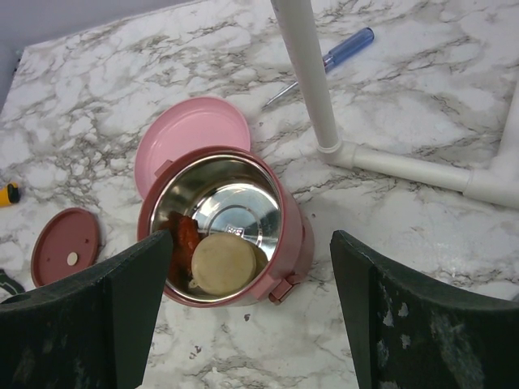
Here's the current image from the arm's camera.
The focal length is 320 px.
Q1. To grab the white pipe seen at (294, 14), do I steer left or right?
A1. right

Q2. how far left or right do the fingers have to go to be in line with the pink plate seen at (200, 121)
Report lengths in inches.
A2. left: 3.6 in

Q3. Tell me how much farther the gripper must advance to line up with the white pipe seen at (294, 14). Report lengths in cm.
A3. 14.5 cm

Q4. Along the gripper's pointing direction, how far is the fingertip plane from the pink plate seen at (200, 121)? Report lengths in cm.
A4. 34.6 cm

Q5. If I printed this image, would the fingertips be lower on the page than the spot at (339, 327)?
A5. no

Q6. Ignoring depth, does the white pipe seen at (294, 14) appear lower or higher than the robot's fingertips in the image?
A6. higher

